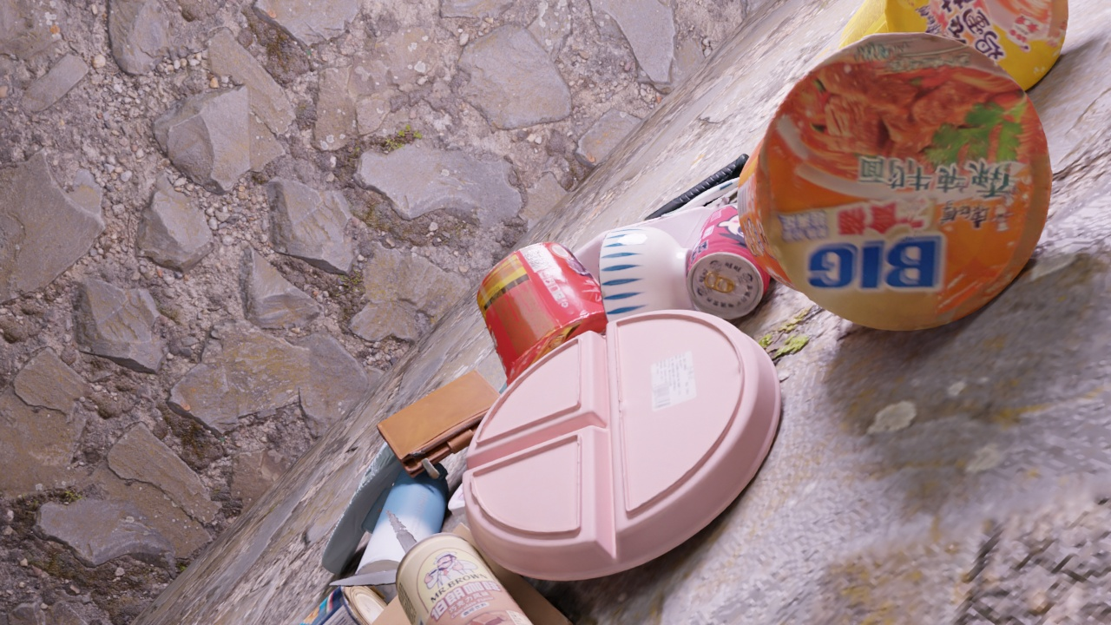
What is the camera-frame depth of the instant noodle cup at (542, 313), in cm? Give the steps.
Edges: (492, 341), (598, 282)
Actual size across the line of sight ~ 11.8 cm
Size in pixels = sqrt((598 - 492)**2 + (341 - 282)**2) = 121 px
Focal length ~ 800 px
Depth = focal length * actual size / size in pixels = 800 * 11.8 / 121 = 78.0 cm
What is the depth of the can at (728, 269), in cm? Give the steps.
Edges: (705, 221), (750, 313)
Actual size across the line of sight ~ 8.5 cm
Size in pixels = sqrt((750 - 705)**2 + (313 - 221)**2) = 102 px
Depth = focal length * actual size / size in pixels = 800 * 8.5 / 102 = 66.7 cm
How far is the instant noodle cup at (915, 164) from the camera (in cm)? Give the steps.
Edges: (740, 178), (1052, 176)
Actual size across the line of sight ~ 17.9 cm
Size in pixels = sqrt((1052 - 740)**2 + (178 - 176)**2) = 312 px
Depth = focal length * actual size / size in pixels = 800 * 17.9 / 312 = 45.9 cm
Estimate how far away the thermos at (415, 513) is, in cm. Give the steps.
Edges: (440, 463), (381, 594)
Actual size across the line of sight ~ 14.1 cm
Size in pixels = sqrt((440 - 381)**2 + (594 - 463)**2) = 144 px
Depth = focal length * actual size / size in pixels = 800 * 14.1 / 144 = 78.3 cm
